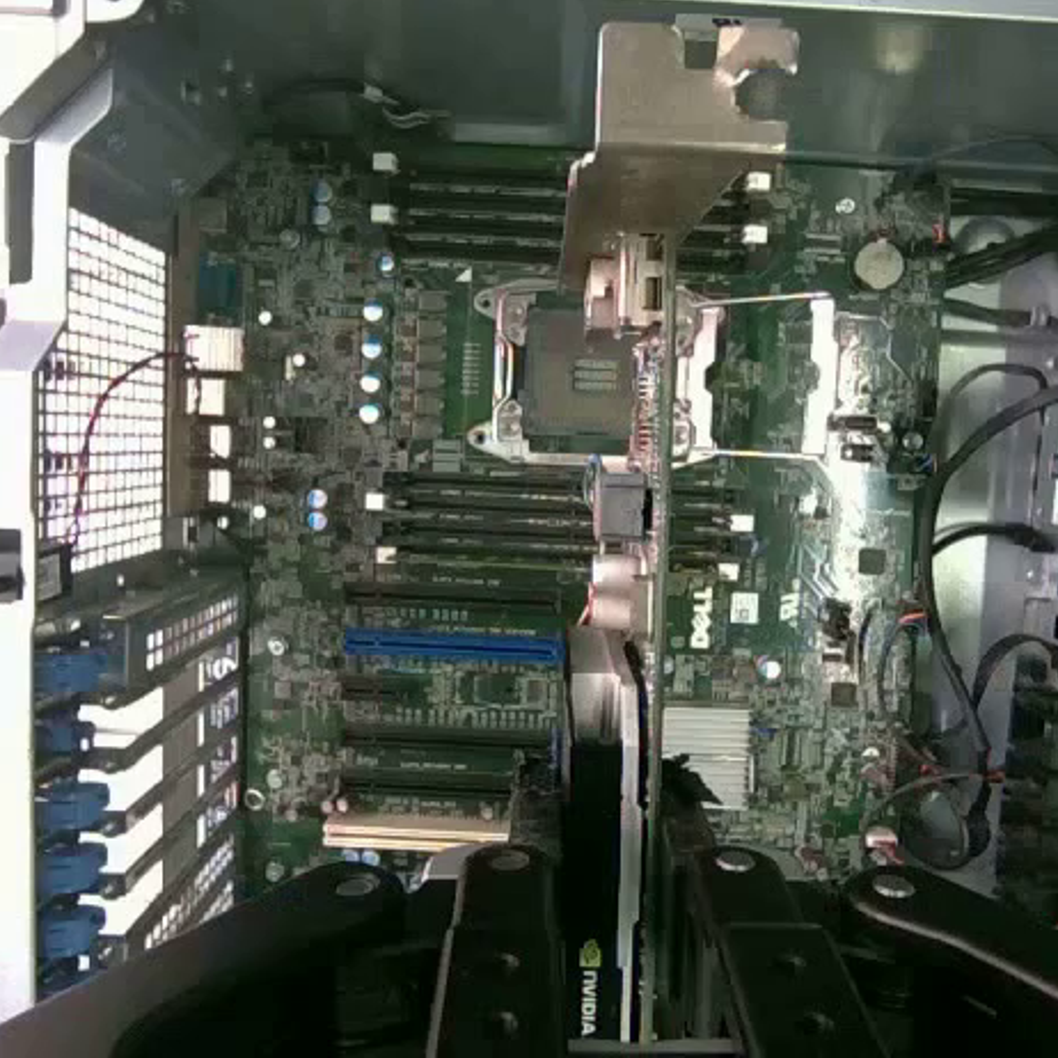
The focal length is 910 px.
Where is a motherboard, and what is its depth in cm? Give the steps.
Pixel: (424, 463)
Edges: (209, 514), (910, 514)
Size in pixels = 910 - 209 = 701 px
True size ≈ 29.9 cm
Distance from the camera = focal length * true size / size in pixels = 910 * 29.9 / 701 = 38.8 cm
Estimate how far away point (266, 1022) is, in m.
0.086
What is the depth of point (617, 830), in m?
0.129
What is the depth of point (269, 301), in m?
0.379
